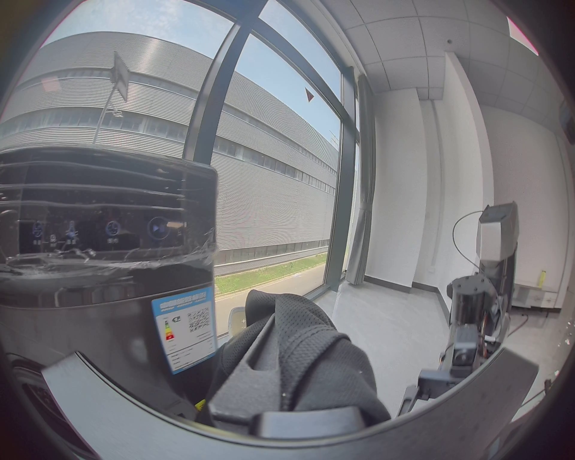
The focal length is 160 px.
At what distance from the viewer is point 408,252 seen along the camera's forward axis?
1686 millimetres

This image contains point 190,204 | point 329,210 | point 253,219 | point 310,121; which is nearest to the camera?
point 190,204

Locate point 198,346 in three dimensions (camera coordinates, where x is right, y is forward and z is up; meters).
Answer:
(-0.110, 0.150, -0.146)

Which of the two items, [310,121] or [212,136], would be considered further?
[310,121]

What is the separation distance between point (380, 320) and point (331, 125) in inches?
75.22

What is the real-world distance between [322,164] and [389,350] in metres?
1.543

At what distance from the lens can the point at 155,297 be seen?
0.369ft

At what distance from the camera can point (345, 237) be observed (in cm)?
166.6

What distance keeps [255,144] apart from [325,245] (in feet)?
3.628

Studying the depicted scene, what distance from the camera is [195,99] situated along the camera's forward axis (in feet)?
1.657

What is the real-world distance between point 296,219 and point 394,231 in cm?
151.0

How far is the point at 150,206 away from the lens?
4.09 inches

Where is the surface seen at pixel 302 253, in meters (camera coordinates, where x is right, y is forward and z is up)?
(0.125, 1.212, -0.185)

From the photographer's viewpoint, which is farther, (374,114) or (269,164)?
(374,114)

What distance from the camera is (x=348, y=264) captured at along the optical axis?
193.7 cm

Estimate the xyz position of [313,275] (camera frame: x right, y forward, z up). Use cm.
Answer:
(24.6, 141.3, -42.7)

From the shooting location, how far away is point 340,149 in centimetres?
156.4

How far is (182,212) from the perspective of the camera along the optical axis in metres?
0.127

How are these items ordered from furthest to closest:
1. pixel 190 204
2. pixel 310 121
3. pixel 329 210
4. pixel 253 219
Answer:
pixel 329 210
pixel 310 121
pixel 253 219
pixel 190 204

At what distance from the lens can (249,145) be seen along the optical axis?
2.363ft

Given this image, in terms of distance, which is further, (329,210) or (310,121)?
(329,210)

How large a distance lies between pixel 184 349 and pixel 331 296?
1.634 meters

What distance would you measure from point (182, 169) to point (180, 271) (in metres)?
0.099
